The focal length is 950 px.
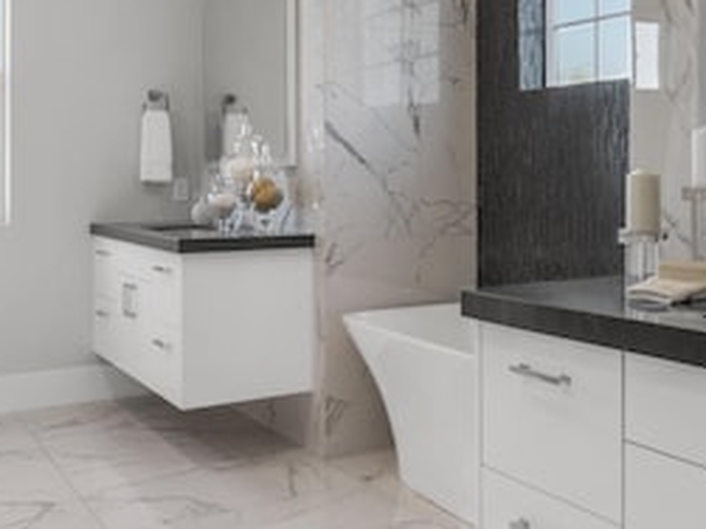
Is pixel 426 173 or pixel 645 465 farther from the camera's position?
pixel 426 173

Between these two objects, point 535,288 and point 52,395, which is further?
point 52,395

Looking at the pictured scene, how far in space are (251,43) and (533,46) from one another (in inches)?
54.9

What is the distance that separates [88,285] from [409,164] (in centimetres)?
187

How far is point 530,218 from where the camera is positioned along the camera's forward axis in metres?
3.78

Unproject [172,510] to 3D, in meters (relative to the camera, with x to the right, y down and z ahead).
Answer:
(-0.58, 0.82, 3.45)

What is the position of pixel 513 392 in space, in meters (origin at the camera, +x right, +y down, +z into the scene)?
(0.33, 0.26, 1.93)

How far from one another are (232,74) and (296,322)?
1.45 meters

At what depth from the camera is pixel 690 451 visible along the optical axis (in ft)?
4.86

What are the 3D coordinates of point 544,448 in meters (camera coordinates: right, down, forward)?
(0.37, 0.36, 1.84)

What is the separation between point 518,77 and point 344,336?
1.28 metres

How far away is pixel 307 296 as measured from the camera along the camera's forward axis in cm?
396

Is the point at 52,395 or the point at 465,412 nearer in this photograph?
the point at 465,412

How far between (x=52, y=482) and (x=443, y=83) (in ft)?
7.06

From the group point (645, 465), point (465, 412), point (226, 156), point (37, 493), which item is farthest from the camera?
point (226, 156)

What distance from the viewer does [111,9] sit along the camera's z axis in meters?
4.92

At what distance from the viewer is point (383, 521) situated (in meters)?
3.22

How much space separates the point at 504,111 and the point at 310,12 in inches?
35.2

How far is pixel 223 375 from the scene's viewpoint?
3.81m

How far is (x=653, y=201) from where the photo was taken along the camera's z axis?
197 cm

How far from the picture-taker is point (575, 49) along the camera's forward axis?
3580 mm

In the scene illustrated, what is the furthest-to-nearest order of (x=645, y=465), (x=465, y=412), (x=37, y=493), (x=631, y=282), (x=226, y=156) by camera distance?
(x=226, y=156), (x=37, y=493), (x=465, y=412), (x=631, y=282), (x=645, y=465)

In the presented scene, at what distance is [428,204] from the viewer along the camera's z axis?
4080 millimetres
